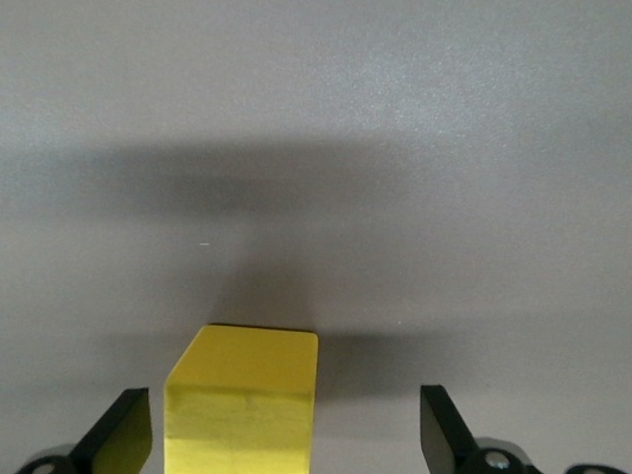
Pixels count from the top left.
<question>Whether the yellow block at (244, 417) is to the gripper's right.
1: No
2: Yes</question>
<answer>1</answer>
